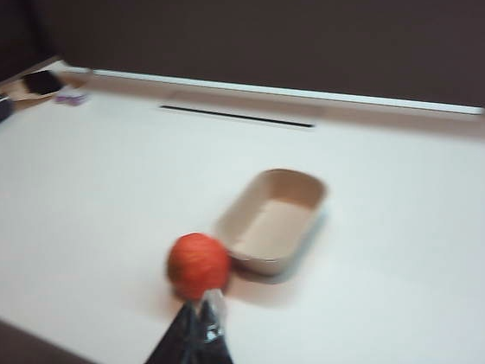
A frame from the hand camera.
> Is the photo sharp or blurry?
Blurry
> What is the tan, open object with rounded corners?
It is a shallow tray or container.
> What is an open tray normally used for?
Holding food or small items
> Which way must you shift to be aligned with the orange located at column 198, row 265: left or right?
left
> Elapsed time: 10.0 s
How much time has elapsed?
10.0 s
